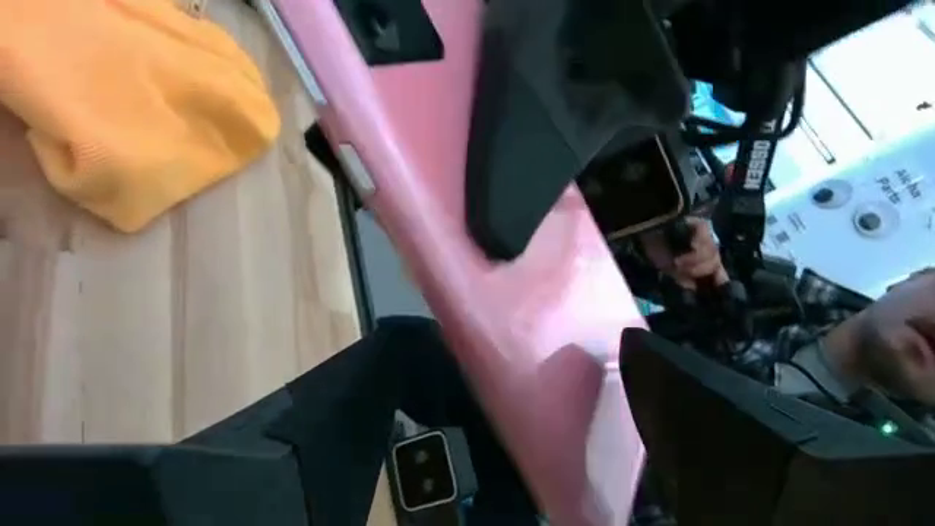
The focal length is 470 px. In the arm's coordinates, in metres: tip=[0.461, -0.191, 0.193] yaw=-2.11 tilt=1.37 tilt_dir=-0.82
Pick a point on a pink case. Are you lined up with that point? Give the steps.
Pink case: at (497, 269)
Spot straight below the gripper: (515, 350)
Offset right in the picture ≈ -0.021 m
Offset up in the picture ≈ 0.002 m
Picture right, in the arm's axes = (cos(yaw), sin(yaw)) = (cos(-2.11), sin(-2.11)) = (-0.513, -0.858)
Picture up, in the arm's axes = (-sin(yaw), cos(yaw)) = (0.858, -0.513)
Move = offset right × picture right + offset up × picture up = -0.021 × (-0.513, -0.858) + 0.002 × (0.858, -0.513) = (0.012, 0.017) m
New position = tip + move = (0.461, -0.191) + (0.012, 0.017) = (0.473, -0.174) m
Length of the move = √(0.012² + 0.017²) = 0.021 m
Lined up (within 0.02 m)? 0.021 ≥ 0.02, so no
